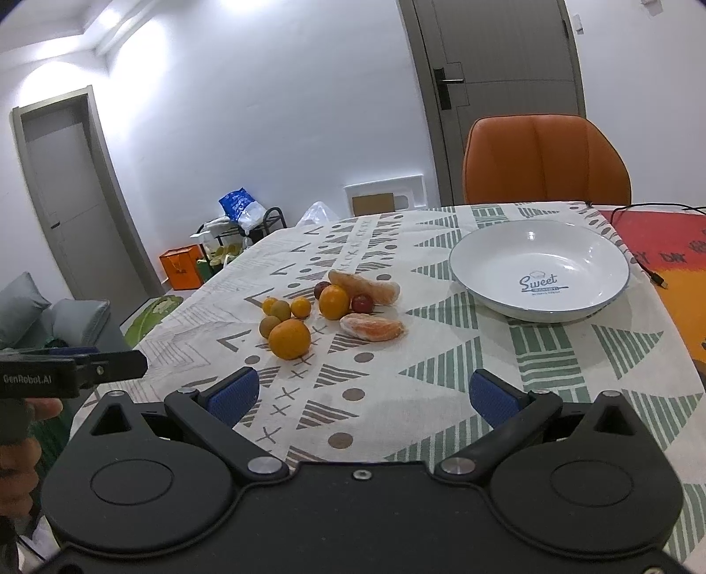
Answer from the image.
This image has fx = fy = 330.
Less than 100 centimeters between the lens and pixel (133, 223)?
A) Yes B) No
B
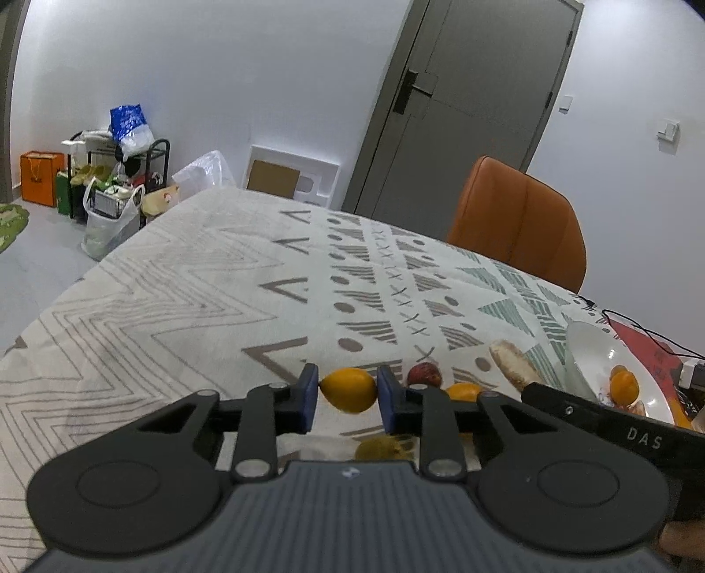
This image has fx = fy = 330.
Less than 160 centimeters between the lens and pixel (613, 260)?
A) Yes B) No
A
